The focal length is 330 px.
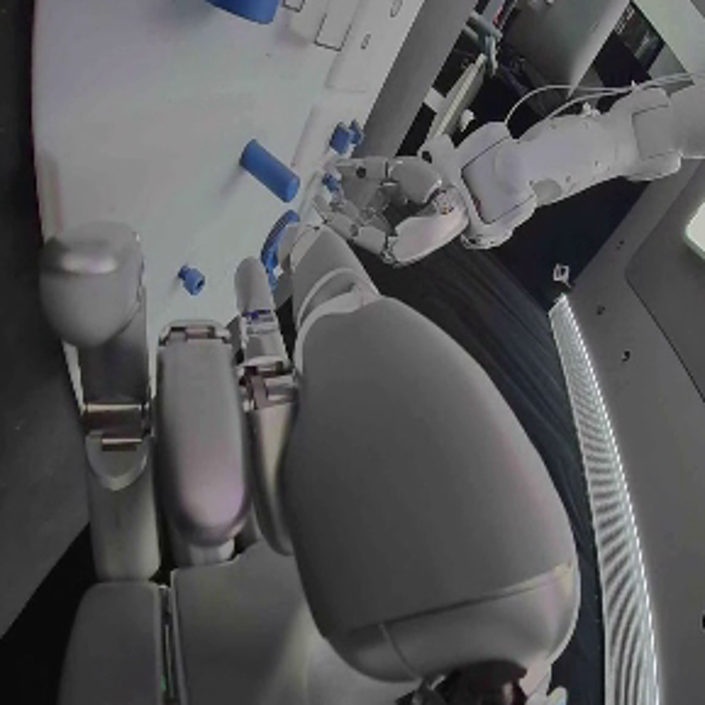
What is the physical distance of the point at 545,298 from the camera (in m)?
3.30

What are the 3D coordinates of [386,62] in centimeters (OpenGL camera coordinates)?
(4.1, 25.8, -30.8)

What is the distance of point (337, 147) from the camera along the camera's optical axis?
29.9 cm

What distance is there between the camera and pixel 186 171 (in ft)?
0.49

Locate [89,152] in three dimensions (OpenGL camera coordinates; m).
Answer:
(-0.101, 0.061, -0.091)

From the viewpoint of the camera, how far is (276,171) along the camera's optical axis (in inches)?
6.88

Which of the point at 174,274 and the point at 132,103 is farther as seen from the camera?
the point at 174,274

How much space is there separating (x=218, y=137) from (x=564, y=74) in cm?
156.5

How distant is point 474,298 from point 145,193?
2276 mm

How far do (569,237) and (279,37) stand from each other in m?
3.72

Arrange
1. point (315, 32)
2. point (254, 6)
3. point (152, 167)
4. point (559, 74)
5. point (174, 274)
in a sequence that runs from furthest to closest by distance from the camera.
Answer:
point (559, 74) > point (174, 274) > point (315, 32) > point (152, 167) > point (254, 6)

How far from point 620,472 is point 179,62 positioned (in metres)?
2.19

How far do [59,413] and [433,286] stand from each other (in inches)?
76.57

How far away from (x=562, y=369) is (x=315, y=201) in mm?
2801

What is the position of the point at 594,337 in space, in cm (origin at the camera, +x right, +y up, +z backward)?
(205.2, 8.0, -235.4)

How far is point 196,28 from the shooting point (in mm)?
103

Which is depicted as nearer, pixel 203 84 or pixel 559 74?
pixel 203 84

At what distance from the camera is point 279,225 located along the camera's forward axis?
313 millimetres

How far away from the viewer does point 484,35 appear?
41.25 inches

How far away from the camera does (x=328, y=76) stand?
231 millimetres

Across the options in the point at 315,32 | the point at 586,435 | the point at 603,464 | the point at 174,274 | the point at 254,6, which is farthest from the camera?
the point at 586,435

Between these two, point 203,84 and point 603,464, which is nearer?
point 203,84

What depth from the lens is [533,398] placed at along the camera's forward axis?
186.0 cm
